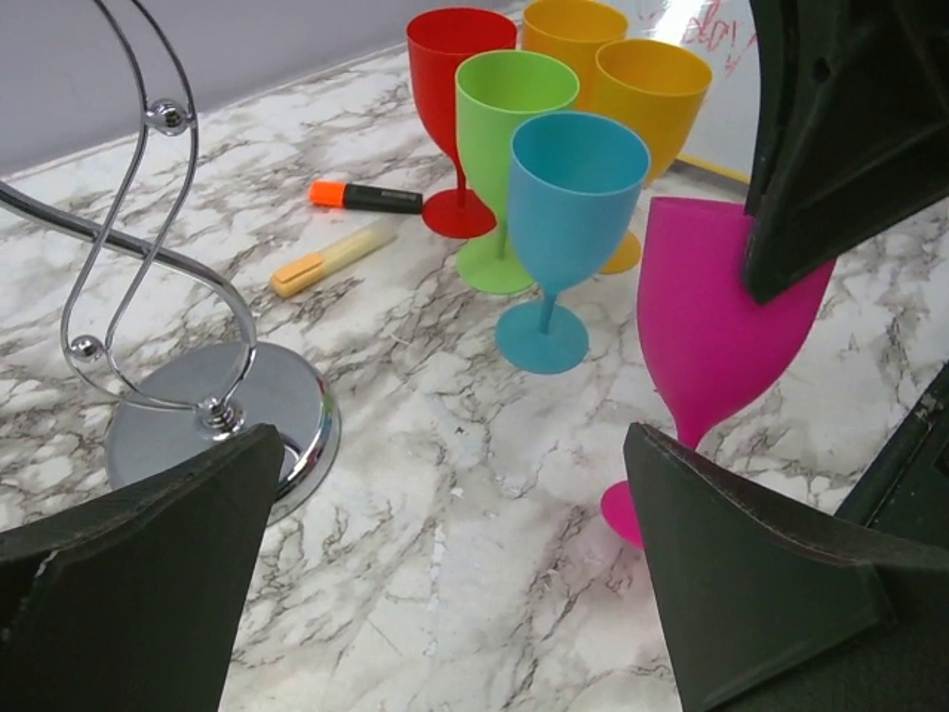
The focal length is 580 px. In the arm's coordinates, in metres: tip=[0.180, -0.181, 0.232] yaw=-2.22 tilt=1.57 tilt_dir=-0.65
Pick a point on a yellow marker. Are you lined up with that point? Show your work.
Yellow marker: at (318, 266)
Spot straight below the gripper: (448, 652)
Gap right in the picture ≈ -0.119 m
Gap up in the picture ≈ 0.290 m
Picture right, in the arm's axes = (cos(yaw), sin(yaw)) = (cos(-2.22), sin(-2.22)) = (-0.605, -0.797)
Picture up, in the arm's axes = (-sin(yaw), cos(yaw)) = (0.797, -0.605)
Move = gap right × picture right + gap up × picture up = -0.119 × (-0.605, -0.797) + 0.290 × (0.797, -0.605) = (0.303, -0.081) m
Target = tip + move = (0.180, -0.181) + (0.303, -0.081) = (0.483, -0.262) m
Distance to move = √(0.303² + (-0.081)²) = 0.314 m
Lined up (within 0.02 m)? 0.314 ≥ 0.02, so no
